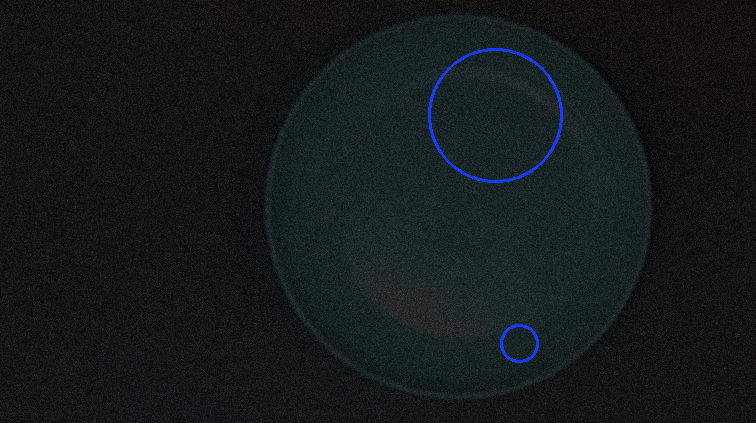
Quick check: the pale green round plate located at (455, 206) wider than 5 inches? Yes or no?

Yes.

